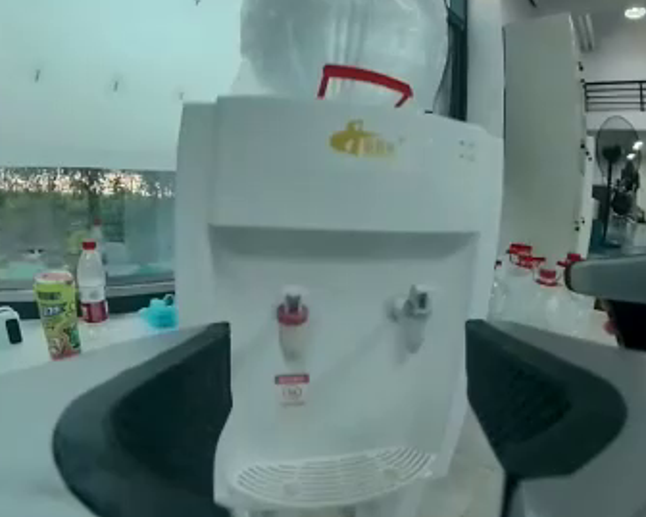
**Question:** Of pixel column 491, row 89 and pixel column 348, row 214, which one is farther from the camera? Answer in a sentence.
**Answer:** My answer is pixel column 491, row 89.

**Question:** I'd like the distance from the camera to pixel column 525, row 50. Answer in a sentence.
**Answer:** I'd say 1.100 meters.

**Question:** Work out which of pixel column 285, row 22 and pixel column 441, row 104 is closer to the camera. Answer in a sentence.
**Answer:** Pixel column 285, row 22 is closest.

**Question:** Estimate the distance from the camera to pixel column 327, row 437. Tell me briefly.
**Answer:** Roughly 0.323 meters from the viewpoint.

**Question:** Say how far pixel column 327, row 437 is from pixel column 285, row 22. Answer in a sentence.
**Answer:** They're about 0.446 meters apart.

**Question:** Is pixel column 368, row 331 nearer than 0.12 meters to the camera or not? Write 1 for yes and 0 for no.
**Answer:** 0

